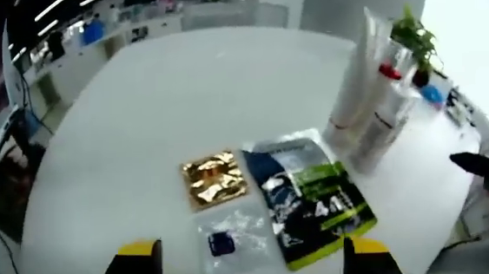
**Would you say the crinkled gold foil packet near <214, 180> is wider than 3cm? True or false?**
true

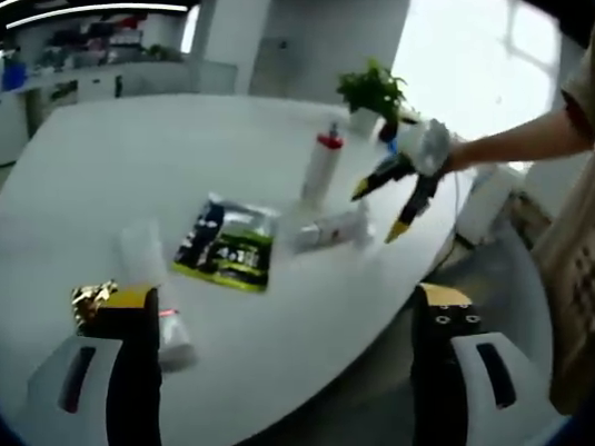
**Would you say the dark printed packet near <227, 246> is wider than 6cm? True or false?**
true

